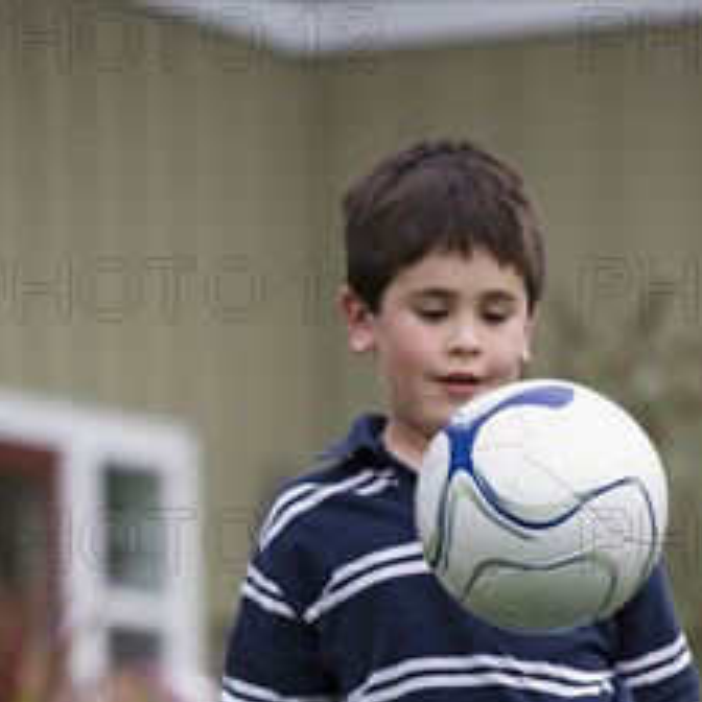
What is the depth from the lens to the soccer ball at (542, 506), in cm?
649.6
